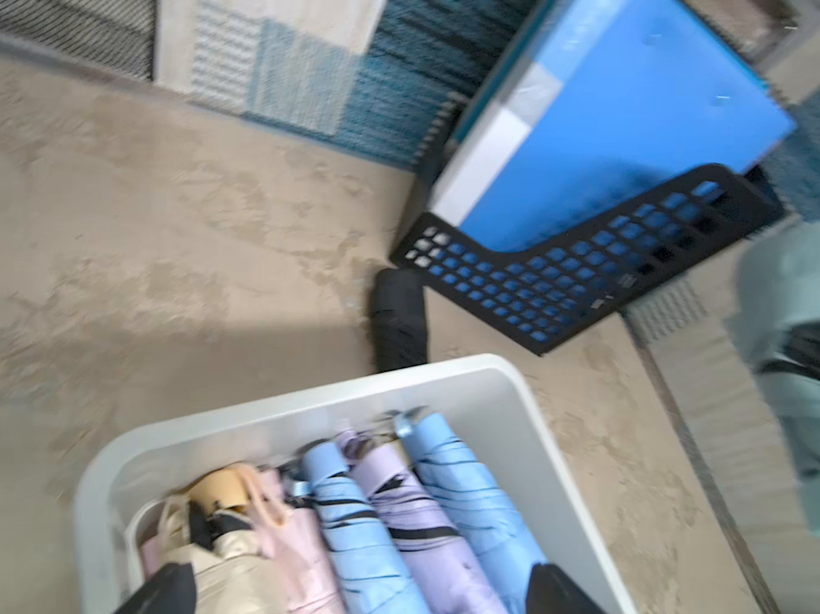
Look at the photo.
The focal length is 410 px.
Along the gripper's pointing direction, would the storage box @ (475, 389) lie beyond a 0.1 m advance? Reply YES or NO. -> YES
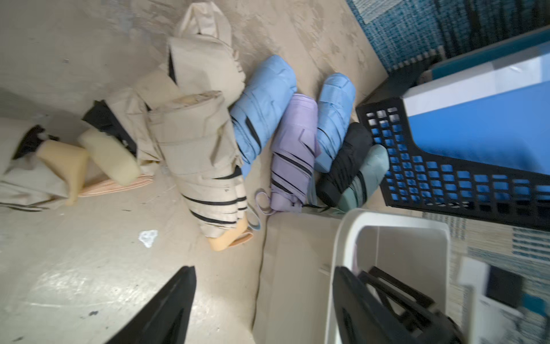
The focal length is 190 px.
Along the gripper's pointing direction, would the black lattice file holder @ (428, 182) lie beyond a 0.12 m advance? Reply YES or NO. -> YES
